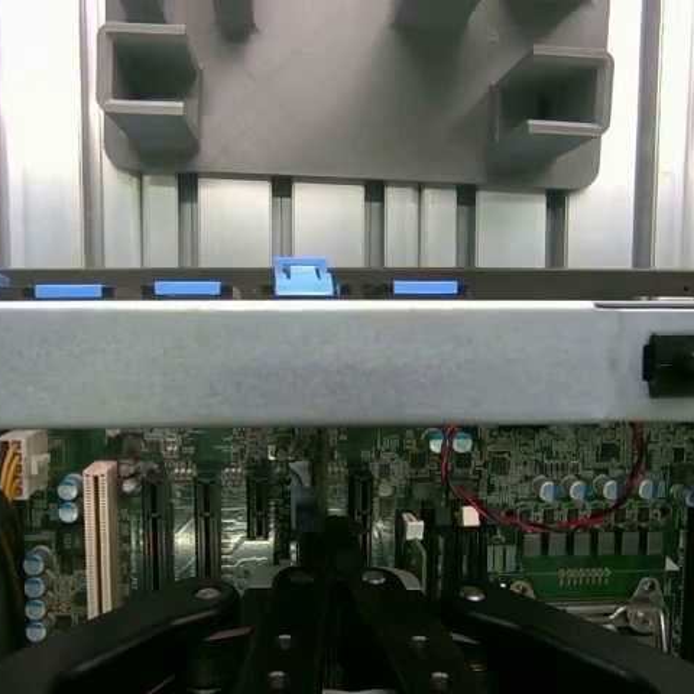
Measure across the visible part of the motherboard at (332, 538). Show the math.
Physical size ≈ 27.5 cm
Edge pixels: (23, 538), (688, 538)
Size in the image = 688 − 23 = 665 px
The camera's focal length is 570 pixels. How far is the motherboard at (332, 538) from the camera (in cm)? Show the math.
Depth = focal length × physical size ÷ size in the image = 570 × 27.5 ÷ 665 = 23.6 cm
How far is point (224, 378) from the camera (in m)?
0.075
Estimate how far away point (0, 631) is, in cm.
22.0
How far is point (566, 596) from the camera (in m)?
0.236
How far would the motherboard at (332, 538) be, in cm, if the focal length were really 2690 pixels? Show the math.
Depth = focal length × physical size ÷ size in the image = 2690 × 27.5 ÷ 665 = 111.2 cm
